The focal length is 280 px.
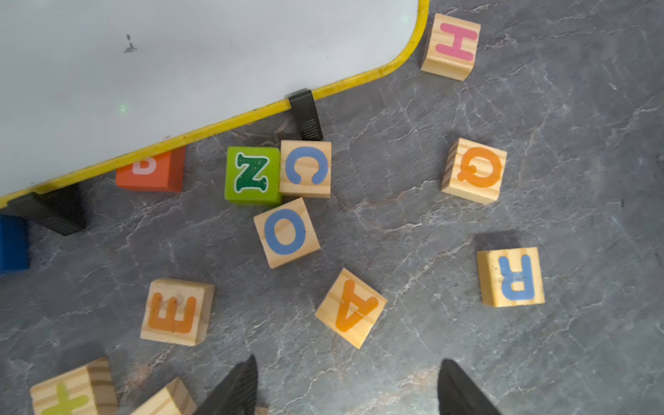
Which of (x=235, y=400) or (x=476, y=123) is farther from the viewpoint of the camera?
(x=476, y=123)

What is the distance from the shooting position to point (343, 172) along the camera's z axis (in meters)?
0.180

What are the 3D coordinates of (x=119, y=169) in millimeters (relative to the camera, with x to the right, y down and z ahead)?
(-121, -20, 165)

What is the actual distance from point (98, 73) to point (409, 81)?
0.552ft

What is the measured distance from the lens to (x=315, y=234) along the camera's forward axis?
161 millimetres

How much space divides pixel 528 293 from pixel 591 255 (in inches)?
2.29

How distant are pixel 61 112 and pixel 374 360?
0.198 m

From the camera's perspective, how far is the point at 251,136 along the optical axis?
0.601ft

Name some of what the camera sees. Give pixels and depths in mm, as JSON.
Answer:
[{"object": "block", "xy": [350, 308], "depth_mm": 154}, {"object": "grey table", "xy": [586, 385], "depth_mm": 161}]

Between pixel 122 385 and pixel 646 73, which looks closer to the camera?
pixel 122 385

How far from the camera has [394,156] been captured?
0.597 feet

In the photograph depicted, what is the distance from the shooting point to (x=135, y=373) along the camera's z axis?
0.531ft

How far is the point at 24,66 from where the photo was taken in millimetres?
121

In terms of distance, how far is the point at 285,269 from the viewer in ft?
0.562

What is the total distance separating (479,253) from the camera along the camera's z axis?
0.550 ft

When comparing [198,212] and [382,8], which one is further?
[198,212]

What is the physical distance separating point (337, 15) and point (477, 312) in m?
0.171

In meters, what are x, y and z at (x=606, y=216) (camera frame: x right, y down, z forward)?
(0.177, 0.006, 0.177)
